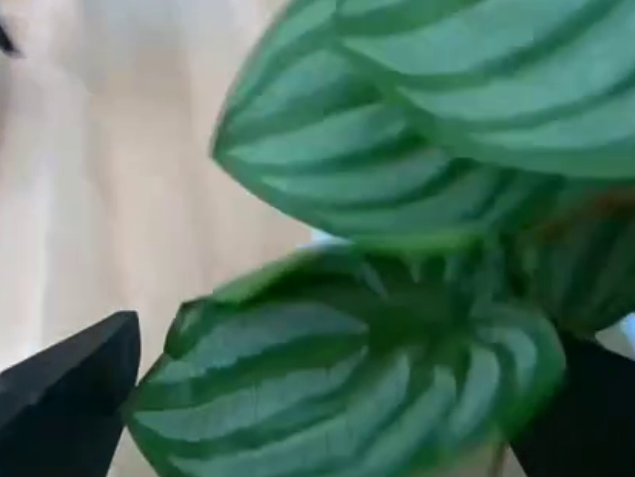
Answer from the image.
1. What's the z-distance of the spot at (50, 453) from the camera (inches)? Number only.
2.6
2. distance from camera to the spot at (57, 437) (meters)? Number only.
0.067
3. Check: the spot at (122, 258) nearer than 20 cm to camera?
no
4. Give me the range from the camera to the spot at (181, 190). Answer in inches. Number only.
14.7
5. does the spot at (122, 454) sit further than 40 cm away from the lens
no
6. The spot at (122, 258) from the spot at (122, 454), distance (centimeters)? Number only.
12.8
